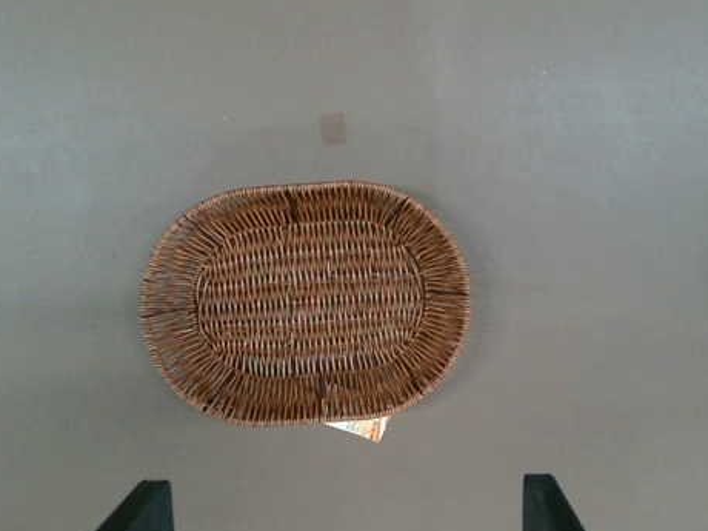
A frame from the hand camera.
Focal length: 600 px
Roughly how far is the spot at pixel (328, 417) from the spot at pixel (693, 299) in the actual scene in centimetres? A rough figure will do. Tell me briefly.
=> Straight line: 38 cm.
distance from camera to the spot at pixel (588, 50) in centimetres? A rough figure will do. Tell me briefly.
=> Its depth is about 55 cm.
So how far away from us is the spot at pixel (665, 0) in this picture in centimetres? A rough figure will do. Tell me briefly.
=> I'd say 54 cm.
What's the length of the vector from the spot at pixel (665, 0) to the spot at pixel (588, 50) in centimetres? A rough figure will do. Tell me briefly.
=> ~8 cm
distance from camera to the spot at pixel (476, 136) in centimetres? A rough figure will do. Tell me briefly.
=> Depth: 57 cm.
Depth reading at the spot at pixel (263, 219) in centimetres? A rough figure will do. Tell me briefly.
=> It's 57 cm away.
